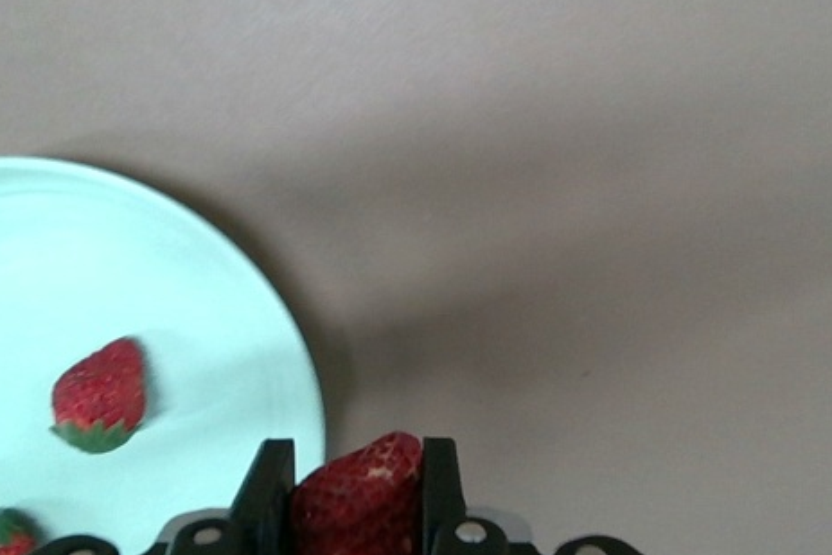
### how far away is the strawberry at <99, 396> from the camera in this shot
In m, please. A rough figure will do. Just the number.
0.24

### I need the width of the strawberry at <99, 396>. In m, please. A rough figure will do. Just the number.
0.03

